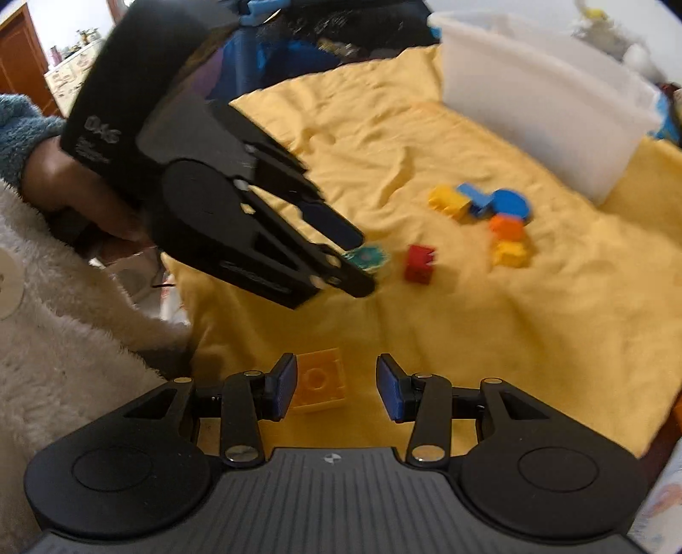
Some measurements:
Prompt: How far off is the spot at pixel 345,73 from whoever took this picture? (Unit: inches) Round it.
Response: 16in

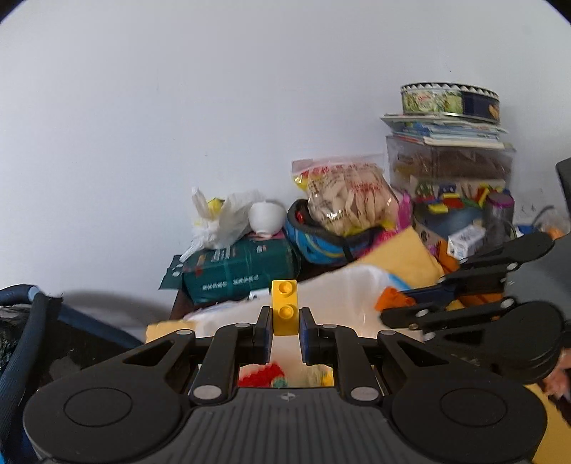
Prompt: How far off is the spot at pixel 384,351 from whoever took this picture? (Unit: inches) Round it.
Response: 3in

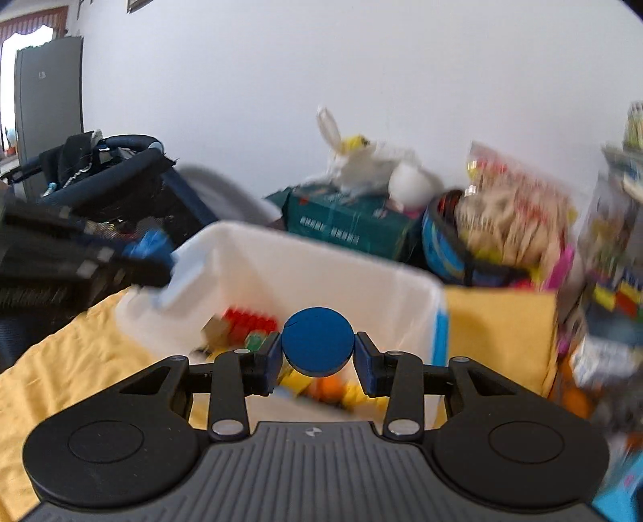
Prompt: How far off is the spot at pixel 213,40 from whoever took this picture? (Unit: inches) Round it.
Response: 27in

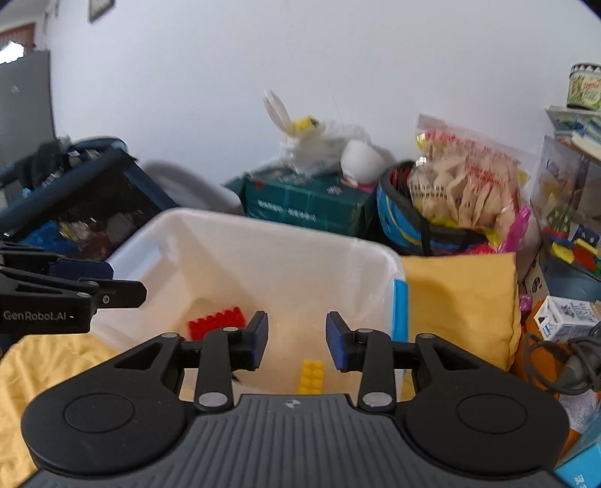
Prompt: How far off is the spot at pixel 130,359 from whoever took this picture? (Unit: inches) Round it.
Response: 3in

